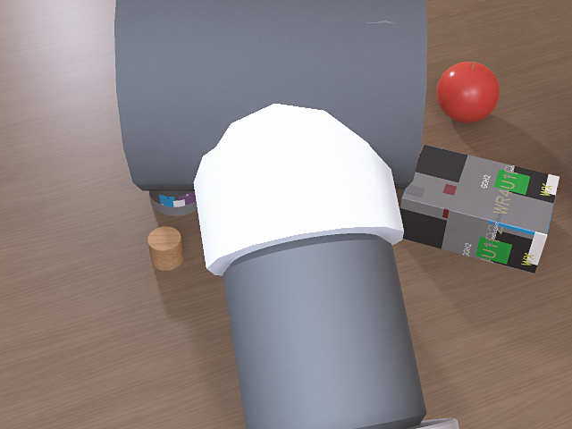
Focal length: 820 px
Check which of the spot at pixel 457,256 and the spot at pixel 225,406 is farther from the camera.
the spot at pixel 457,256

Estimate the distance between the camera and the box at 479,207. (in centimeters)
roughly 88.7 cm

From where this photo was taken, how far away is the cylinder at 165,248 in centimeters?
roughly 88.8 cm

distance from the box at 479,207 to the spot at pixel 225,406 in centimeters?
roughly 34.3 cm

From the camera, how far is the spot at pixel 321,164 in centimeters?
roughly 25.5 cm

